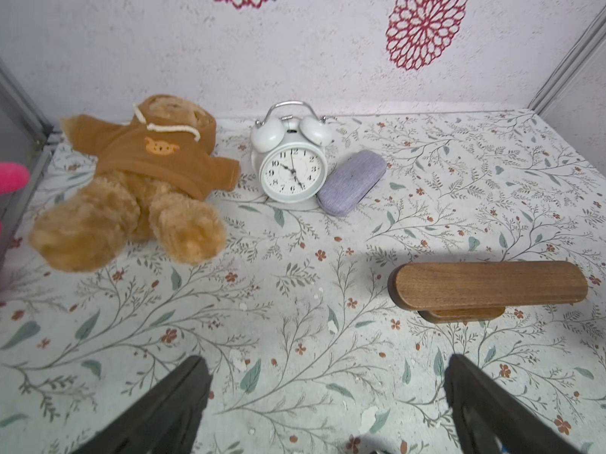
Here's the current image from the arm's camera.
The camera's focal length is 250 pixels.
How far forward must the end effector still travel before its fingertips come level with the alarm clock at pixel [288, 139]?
275 mm
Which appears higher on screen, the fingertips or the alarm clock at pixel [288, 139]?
the alarm clock at pixel [288, 139]
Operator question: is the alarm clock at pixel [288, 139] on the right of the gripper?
no
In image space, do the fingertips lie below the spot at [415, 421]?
no
